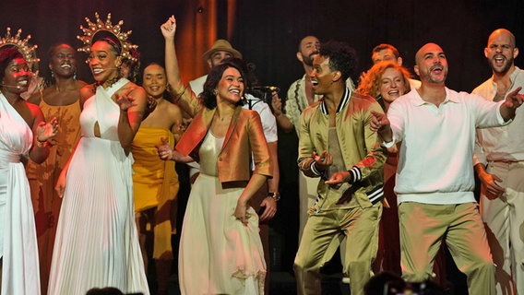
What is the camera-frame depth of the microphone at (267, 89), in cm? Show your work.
Edge pixels: (251, 88), (279, 89)
True size parallel to the image plane ≈ 26.9 cm
Size in the image = √((279 − 251)² + (89 − 88)²) = 28 px
Focal length ≈ 2120 px
Depth = focal length × true size / size in the image = 2120 × 26.9 / 28 = 2036.7 cm
